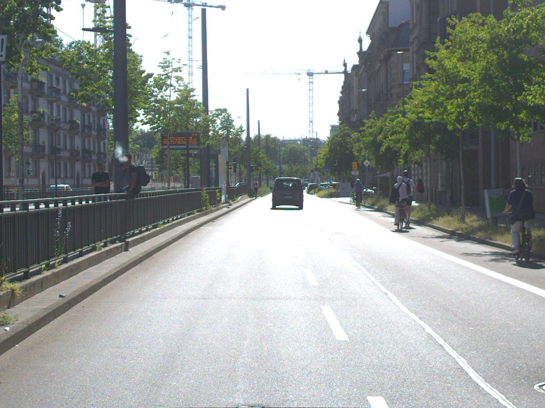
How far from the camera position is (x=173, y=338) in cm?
1157

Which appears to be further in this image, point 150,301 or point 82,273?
point 82,273

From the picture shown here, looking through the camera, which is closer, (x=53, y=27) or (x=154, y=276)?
(x=53, y=27)

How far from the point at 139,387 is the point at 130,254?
1364cm

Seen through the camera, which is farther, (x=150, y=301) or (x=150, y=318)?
(x=150, y=301)

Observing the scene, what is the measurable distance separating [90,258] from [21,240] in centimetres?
503

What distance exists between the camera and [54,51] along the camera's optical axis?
56.1 feet

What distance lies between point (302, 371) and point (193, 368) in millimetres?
910

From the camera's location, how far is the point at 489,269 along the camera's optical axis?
21.1 m

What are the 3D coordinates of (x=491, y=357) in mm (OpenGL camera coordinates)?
(1980, -1382, -10594)

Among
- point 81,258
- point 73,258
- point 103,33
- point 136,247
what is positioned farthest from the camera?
point 103,33

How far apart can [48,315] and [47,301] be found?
56.9 inches

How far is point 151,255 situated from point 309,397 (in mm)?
14045

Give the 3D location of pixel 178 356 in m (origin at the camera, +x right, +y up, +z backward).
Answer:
(-0.84, -1.35, -10.40)

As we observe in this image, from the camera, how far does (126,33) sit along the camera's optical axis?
2649 cm

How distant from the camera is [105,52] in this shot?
29.7 m

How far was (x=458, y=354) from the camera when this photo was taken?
34.9 ft

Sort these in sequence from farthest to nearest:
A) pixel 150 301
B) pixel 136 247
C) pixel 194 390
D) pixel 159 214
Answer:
pixel 159 214, pixel 136 247, pixel 150 301, pixel 194 390

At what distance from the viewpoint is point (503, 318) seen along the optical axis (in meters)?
13.4

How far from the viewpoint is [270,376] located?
369 inches

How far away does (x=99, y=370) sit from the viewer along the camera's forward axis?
956cm

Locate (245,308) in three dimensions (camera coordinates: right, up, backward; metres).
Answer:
(-0.34, -1.27, -14.25)

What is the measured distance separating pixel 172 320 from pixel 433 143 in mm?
38624
